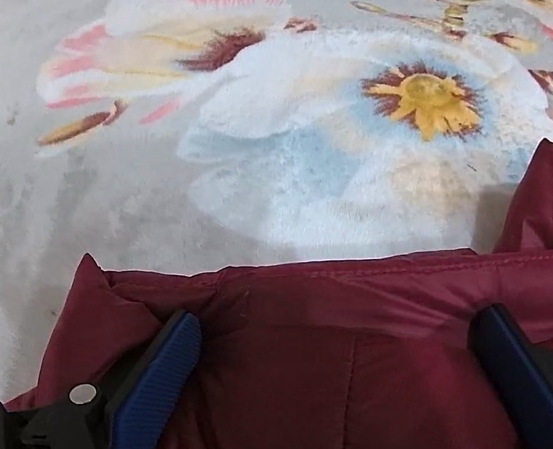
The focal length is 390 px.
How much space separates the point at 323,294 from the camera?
0.348 ft

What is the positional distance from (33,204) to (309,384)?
0.155m

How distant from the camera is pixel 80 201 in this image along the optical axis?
16.4cm

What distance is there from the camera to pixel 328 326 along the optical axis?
0.105 metres

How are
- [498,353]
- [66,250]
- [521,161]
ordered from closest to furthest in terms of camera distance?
[498,353], [66,250], [521,161]

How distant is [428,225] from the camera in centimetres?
15.2

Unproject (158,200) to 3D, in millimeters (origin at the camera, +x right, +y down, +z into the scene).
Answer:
(-51, -10, 163)

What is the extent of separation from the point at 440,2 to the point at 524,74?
3.87 inches

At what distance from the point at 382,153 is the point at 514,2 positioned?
0.713ft

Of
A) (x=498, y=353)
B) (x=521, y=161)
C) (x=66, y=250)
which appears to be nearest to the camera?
(x=498, y=353)

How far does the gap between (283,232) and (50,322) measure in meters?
0.099

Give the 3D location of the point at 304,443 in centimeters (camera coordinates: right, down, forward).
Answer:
(0.5, 5.4, 8.5)

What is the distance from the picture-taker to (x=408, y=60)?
21.9 centimetres

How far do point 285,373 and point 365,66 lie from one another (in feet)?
0.607

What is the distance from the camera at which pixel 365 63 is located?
0.218 m

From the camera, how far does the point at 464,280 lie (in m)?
0.100

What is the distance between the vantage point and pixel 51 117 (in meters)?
0.208

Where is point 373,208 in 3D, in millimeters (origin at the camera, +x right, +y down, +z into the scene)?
(40, -7, 159)

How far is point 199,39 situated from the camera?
23.2cm

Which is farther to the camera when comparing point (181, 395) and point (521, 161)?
point (521, 161)

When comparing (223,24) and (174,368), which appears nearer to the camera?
(174,368)

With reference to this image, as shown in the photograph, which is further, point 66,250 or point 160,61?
point 160,61

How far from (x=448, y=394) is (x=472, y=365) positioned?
14 millimetres
